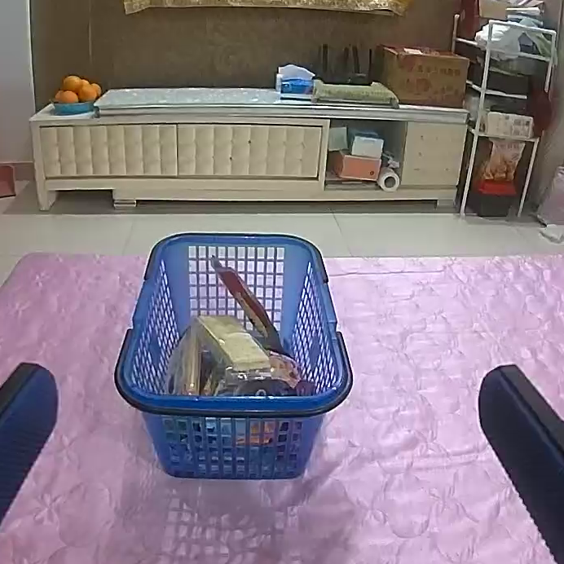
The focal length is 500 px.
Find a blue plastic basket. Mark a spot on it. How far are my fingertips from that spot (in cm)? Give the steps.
Where the fingertips would meet: at (264, 347), depth ≈ 13.1 cm
Blue plastic basket: at (200, 435), depth ≈ 35.8 cm
Ahead = object depth - fingertip depth = 35.8 - 13.1 = 22.7 cm
Right of the fingertips ≈ -4.9 cm
Down from the fingertips ≈ 13.3 cm
Total distance = √(ahead² + right² + down²) = √(22.7² + (-4.9)² + 13.3²) = 26.8 cm
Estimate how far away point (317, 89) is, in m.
1.803
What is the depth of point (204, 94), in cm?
189.3
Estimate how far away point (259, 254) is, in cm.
55.8
